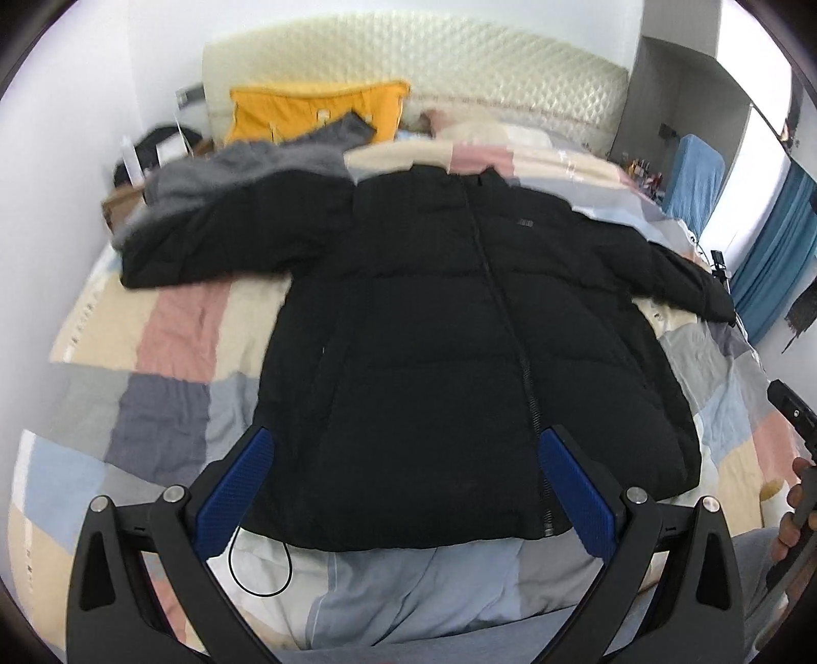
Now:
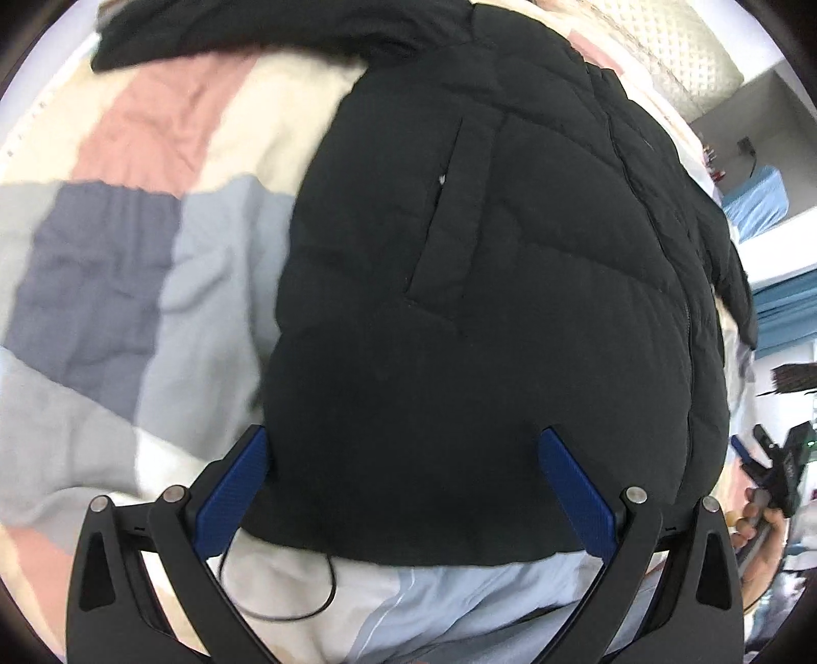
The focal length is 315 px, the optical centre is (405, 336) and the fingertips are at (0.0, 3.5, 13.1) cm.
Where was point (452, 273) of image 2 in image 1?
[324, 404]
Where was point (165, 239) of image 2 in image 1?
[203, 405]
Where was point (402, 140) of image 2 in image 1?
[305, 333]
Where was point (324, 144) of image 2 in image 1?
[270, 344]
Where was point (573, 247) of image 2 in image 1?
[410, 360]
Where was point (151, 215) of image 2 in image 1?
[193, 394]
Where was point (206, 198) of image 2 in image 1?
[220, 384]
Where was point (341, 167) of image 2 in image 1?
[273, 361]
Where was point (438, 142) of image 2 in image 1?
[324, 326]
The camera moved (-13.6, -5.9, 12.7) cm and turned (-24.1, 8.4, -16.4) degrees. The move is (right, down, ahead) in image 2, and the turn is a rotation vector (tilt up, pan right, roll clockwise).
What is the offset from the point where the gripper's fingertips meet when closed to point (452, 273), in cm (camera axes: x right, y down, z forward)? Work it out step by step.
Match in image 1: (324, 404)
Lens distortion: small
With the camera's turn undone = (324, 404) rotated by (24.1, -8.4, 16.4) degrees = (273, 236)
Parallax in x = 273 - 452 = -179 px
Pixels from centre = 273 - 405 = -132 px
Depth = (focal length * move right - pixels from centre * move ahead) / parallax = (315 * (-13.6) - (-132) * 12.7) / (-179) = (-4284 - (-1676.4)) / (-179) = -2607.6 / (-179) = 14.6 cm
Right of the camera = (x - centre x) * depth / focal length = (452 - 405) * 14.6 / 315 = 2.2 cm
Down from the camera = (y - centre y) * depth / focal length = (273 - 336) * 14.6 / 315 = -2.9 cm
Offset = (right, down, depth) - fingertips = (2.2, -2.9, 14.6) - (0.0, 3.5, 13.1) = (2.2, -6.4, 1.5) cm
Between the fingers? no
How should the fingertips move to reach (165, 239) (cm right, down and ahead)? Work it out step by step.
Match in image 1: (203, 405)
Lens distortion: too large to triangulate
Depth ≈ 15.1 cm
Right of the camera ≈ -15.4 cm
Down from the camera ≈ -6.3 cm
Offset = (right, down, depth) - fingertips = (-15.4, -6.3, 15.1) - (0.0, 3.5, 13.1) = (-15.4, -9.8, 2.0) cm
Between the fingers? no
